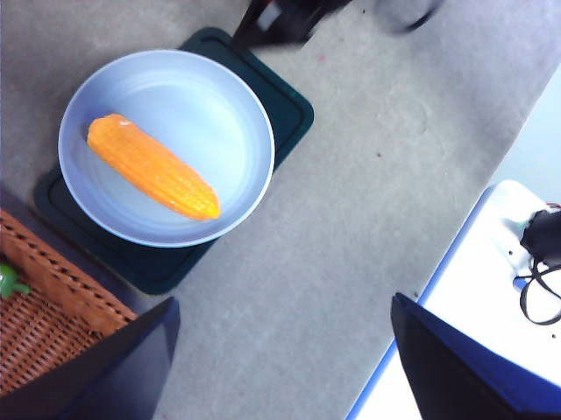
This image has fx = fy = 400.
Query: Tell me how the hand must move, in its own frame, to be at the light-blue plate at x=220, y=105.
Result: 7.5 cm to the left, 2.6 cm up and 34.7 cm forward from the fingertips.
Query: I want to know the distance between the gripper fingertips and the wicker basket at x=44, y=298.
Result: I estimate 32.4 cm.
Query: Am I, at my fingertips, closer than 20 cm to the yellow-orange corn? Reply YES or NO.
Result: NO.
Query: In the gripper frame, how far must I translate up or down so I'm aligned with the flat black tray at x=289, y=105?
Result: Roughly 2.4 cm up.
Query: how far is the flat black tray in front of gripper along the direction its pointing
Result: Still 36.6 cm.
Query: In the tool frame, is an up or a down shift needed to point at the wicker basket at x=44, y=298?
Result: For pointing at the wicker basket at x=44, y=298, the required vertical shift in the gripper frame is down.
